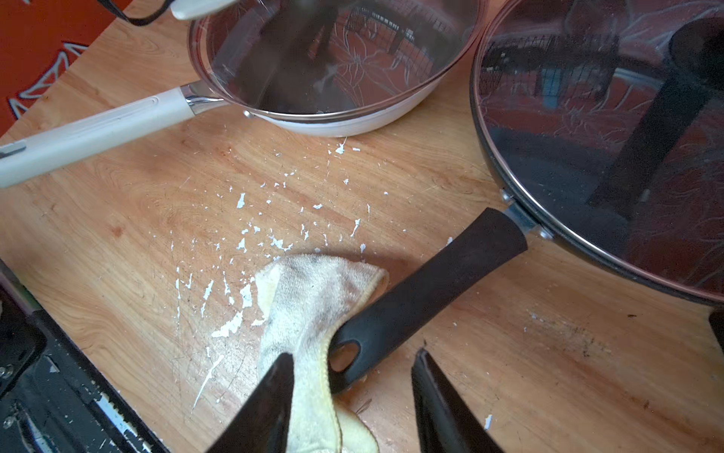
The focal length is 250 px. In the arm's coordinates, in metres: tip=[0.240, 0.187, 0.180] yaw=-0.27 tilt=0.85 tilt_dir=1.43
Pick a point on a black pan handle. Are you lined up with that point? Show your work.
Black pan handle: at (431, 282)
Spot straight below the gripper: (370, 352)
Offset right in the image ≈ 0.039 m
Offset up in the image ≈ 0.038 m
Image right, in the arm's axes = (cos(yaw), sin(yaw)) = (cos(-0.27), sin(-0.27)) = (0.964, -0.267)
Image up, in the arm's axes = (-sin(yaw), cos(yaw)) = (0.267, 0.964)
Move = offset right · image right + offset up · image up = 0.039 · (0.964, -0.267) + 0.038 · (0.267, 0.964) = (0.048, 0.026) m
New position = tip + move = (0.240, 0.187) + (0.048, 0.026) = (0.288, 0.213) m
Distance to move = √(0.048² + 0.026²) = 0.055 m
Lined up (within 0.02 m)? 0.055 ≥ 0.02, so no
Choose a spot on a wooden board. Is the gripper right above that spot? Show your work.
Wooden board: at (118, 236)
Spot straight below the gripper: (370, 352)
Offset right in the image ≈ -0.341 m
Offset up in the image ≈ 0.116 m
Image right, in the arm's axes = (cos(yaw), sin(yaw)) = (cos(-0.27), sin(-0.27)) = (0.964, -0.267)
Image up, in the arm's axes = (-sin(yaw), cos(yaw)) = (0.267, 0.964)
Move = offset right · image right + offset up · image up = -0.341 · (0.964, -0.267) + 0.116 · (0.267, 0.964) = (-0.298, 0.203) m
New position = tip + move = (0.240, 0.187) + (-0.298, 0.203) = (-0.058, 0.390) m
Distance to move = √((-0.298)² + 0.203²) = 0.361 m
Lined up (within 0.02 m)? 0.361 ≥ 0.02, so no
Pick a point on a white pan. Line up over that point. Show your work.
White pan: at (352, 125)
Spot straight below the gripper: (370, 352)
Offset right in the image ≈ -0.020 m
Offset up in the image ≈ 0.196 m
Image right, in the arm's axes = (cos(yaw), sin(yaw)) = (cos(-0.27), sin(-0.27)) = (0.964, -0.267)
Image up, in the arm's axes = (-sin(yaw), cos(yaw)) = (0.267, 0.964)
Move = offset right · image right + offset up · image up = -0.020 · (0.964, -0.267) + 0.196 · (0.267, 0.964) = (0.033, 0.194) m
New position = tip + move = (0.240, 0.187) + (0.033, 0.194) = (0.273, 0.381) m
Distance to move = √(0.033² + 0.194²) = 0.197 m
Lined up before the move (within 0.02 m)? 0.197 ≥ 0.02, so no
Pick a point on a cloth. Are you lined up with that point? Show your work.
Cloth: at (309, 289)
Spot straight below the gripper: (370, 352)
Offset right in the image ≈ -0.063 m
Offset up in the image ≈ 0.044 m
Image right, in the arm's axes = (cos(yaw), sin(yaw)) = (cos(-0.27), sin(-0.27)) = (0.964, -0.267)
Image up, in the arm's axes = (-sin(yaw), cos(yaw)) = (0.267, 0.964)
Move = offset right · image right + offset up · image up = -0.063 · (0.964, -0.267) + 0.044 · (0.267, 0.964) = (-0.049, 0.059) m
New position = tip + move = (0.240, 0.187) + (-0.049, 0.059) = (0.191, 0.246) m
Distance to move = √((-0.049)² + 0.059²) = 0.077 m
Lined up (within 0.02 m)? 0.077 ≥ 0.02, so no
